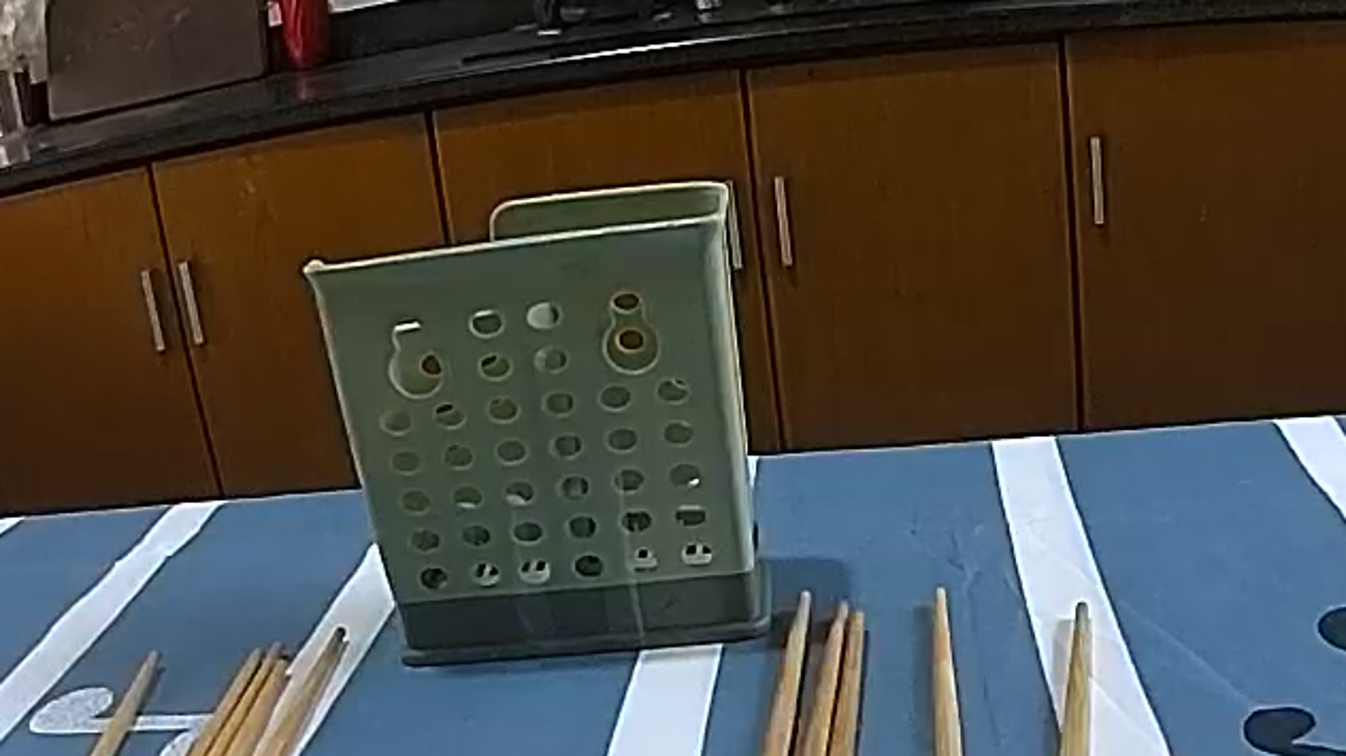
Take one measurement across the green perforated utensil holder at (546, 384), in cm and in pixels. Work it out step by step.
True span ≈ 12.8 cm
Opposite edges: (351, 445), (741, 407)
Span in pixels = sqrt((741 - 351)^2 + (445 - 407)^2) = 392 px
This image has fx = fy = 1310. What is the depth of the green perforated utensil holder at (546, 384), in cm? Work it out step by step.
Distance = focal length * true span / span in pixels = 1310 * 12.8 / 392 = 42.8 cm
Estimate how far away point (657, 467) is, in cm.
41.4
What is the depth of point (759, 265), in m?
1.562
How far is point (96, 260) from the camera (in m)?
1.488
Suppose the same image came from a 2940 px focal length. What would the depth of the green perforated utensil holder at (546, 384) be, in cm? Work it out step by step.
Distance = focal length * true span / span in pixels = 2940 * 12.8 / 392 = 96.0 cm
